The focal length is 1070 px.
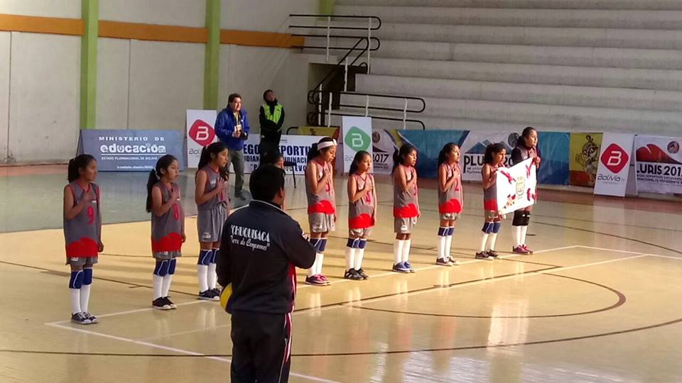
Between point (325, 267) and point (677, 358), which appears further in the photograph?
point (325, 267)

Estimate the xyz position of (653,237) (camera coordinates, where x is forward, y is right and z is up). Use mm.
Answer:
(16578, 4829, -720)

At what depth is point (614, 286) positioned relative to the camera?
12.3 metres

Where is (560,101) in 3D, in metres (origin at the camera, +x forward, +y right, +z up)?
(26.38, 5.39, 2.23)

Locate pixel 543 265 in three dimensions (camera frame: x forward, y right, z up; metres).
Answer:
(13.69, 2.58, -0.95)

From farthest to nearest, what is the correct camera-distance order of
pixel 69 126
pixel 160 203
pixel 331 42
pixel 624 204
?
pixel 331 42
pixel 69 126
pixel 624 204
pixel 160 203

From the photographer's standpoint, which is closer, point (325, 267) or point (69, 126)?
point (325, 267)

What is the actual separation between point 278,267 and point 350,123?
63.5ft

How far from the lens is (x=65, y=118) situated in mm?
25484

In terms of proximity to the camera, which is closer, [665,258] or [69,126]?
[665,258]

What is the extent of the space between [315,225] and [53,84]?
49.3 feet

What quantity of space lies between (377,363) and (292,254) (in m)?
2.76

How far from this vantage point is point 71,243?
9.19 meters

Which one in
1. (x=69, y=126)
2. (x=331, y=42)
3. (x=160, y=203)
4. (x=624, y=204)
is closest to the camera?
(x=160, y=203)

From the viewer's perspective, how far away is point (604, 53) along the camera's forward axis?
86.2 ft

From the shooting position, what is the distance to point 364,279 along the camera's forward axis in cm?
1223

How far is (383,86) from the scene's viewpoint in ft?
94.3

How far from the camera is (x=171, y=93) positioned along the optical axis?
91.2 ft

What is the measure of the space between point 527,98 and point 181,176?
9367mm

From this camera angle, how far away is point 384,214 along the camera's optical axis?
18.0 meters

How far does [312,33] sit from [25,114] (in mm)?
9248

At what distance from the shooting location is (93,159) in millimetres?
9172

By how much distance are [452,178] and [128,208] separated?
627 centimetres
